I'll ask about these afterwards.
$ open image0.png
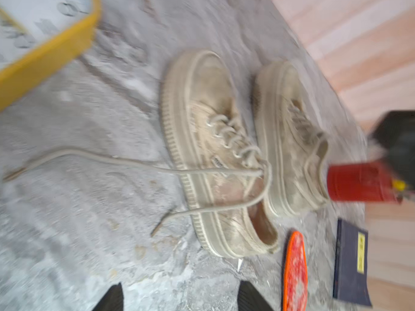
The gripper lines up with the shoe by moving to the right.
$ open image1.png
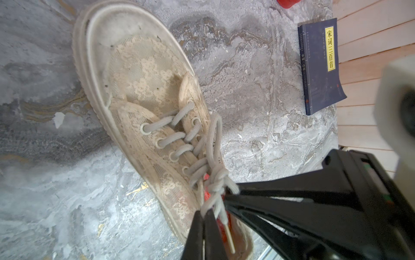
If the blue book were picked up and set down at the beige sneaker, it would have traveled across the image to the left.
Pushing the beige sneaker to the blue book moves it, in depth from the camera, farther
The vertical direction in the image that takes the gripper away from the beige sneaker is down.
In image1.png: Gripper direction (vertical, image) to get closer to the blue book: up.
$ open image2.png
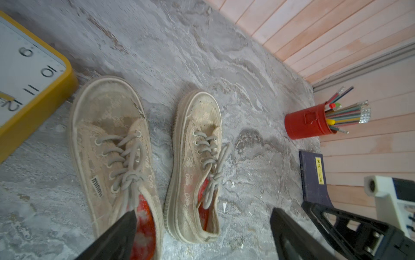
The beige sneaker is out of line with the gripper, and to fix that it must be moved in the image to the right.
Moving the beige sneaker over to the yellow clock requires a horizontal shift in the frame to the left.
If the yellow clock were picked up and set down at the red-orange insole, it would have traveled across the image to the right.
